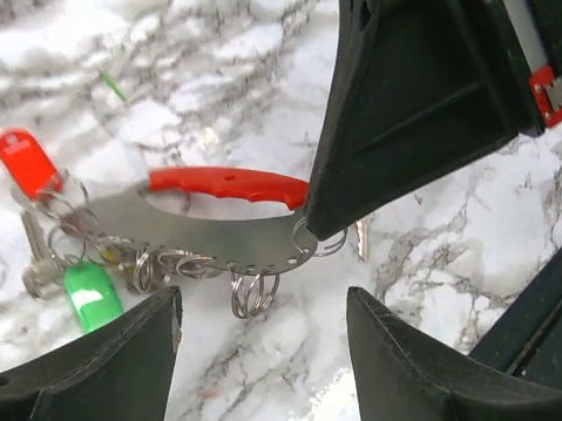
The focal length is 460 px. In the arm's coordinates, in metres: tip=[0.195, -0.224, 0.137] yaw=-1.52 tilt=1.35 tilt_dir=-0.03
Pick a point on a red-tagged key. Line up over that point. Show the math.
Red-tagged key: at (33, 170)
Where the gripper would land: (195, 369)
Error right in the picture ≈ -0.102 m
Error up in the picture ≈ 0.100 m
Picture right, in the arm's axes = (cos(yaw), sin(yaw)) = (cos(-1.52), sin(-1.52)) = (0.051, -0.999)
Picture up, in the arm's axes = (-sin(yaw), cos(yaw)) = (0.999, 0.051)
Move = error right × picture right + error up × picture up = -0.102 × (0.051, -0.999) + 0.100 × (0.999, 0.051) = (0.095, 0.107) m
Goal = tip + move = (0.195, -0.224) + (0.095, 0.107) = (0.290, -0.117) m
Length of the move = √(0.095² + 0.107²) = 0.143 m
Lined up before moving (within 0.02 m)? 0.143 ≥ 0.02, so no
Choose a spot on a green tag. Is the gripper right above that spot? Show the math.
Green tag: at (95, 300)
Where the gripper would land: (195, 369)
Error right in the picture ≈ -0.057 m
Error up in the picture ≈ 0.032 m
Picture right, in the arm's axes = (cos(yaw), sin(yaw)) = (cos(-1.52), sin(-1.52)) = (0.051, -0.999)
Picture up, in the arm's axes = (-sin(yaw), cos(yaw)) = (0.999, 0.051)
Move = error right × picture right + error up × picture up = -0.057 × (0.051, -0.999) + 0.032 × (0.999, 0.051) = (0.029, 0.059) m
Goal = tip + move = (0.195, -0.224) + (0.029, 0.059) = (0.224, -0.165) m
Length of the move = √(0.029² + 0.059²) = 0.066 m
Lined up (within 0.02 m)? 0.066 ≥ 0.02, so no
